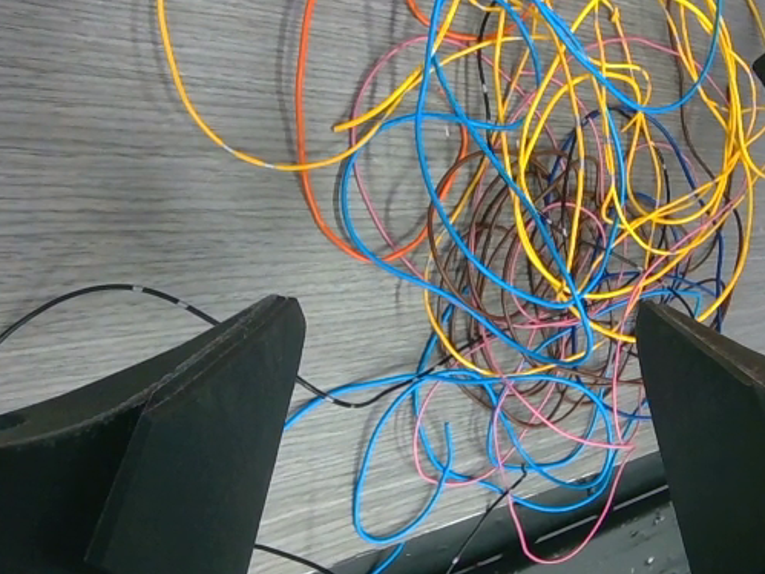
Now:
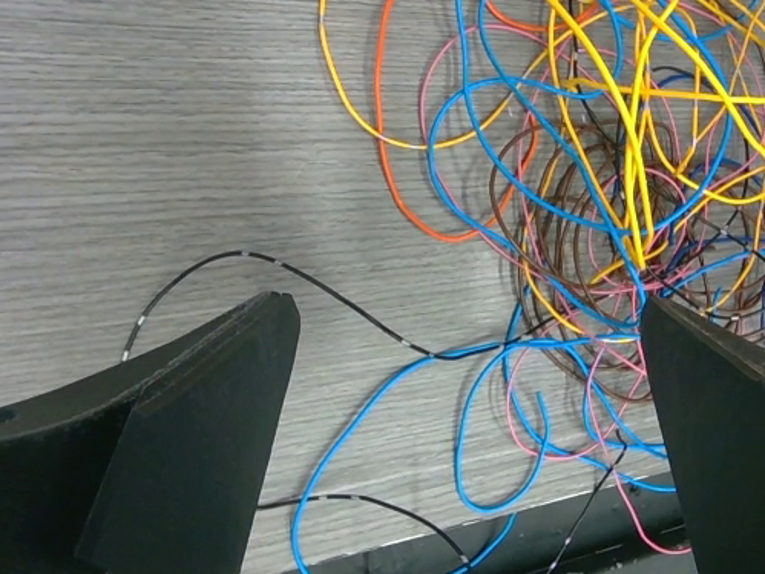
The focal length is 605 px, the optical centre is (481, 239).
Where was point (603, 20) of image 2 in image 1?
[547, 43]
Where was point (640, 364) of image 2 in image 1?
[544, 389]
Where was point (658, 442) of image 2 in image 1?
[549, 461]
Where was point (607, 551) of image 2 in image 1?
[488, 563]
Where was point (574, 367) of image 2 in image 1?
[481, 394]
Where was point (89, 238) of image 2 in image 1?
out of view
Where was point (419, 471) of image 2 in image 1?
[315, 507]
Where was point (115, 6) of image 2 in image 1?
out of view
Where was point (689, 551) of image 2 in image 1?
[563, 559]
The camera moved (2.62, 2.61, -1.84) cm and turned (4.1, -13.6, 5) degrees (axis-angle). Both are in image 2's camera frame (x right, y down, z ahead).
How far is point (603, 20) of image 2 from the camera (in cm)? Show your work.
In image 1: (547, 43)
Lens distortion: small
With the camera's turn undone = (547, 43) rotated by (-4.1, 13.6, -5) degrees = (679, 70)
Parallax in x = 679 - 603 = 76 px
Pixels from centre = 679 - 481 = 198 px
Depth = (focal length * move right - pixels from centre * move ahead) / parallax = (605 * 2.62 - 198 * (-1.84)) / 76 = (1585.1 - (-364.32)) / 76 = 1949.42 / 76 = 25.7 cm
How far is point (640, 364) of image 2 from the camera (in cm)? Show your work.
In image 1: (544, 389)
Lens distortion: small
With the camera's turn undone = (544, 389) rotated by (-4.1, 13.6, -5) degrees = (715, 433)
Parallax in x = 715 - 640 = 75 px
Pixels from centre = 715 - 481 = 234 px
Depth = (focal length * move right - pixels from centre * move ahead) / parallax = (605 * 2.62 - 234 * (-1.84)) / 75 = (1585.1 - (-430.56)) / 75 = 2015.66 / 75 = 26.9 cm
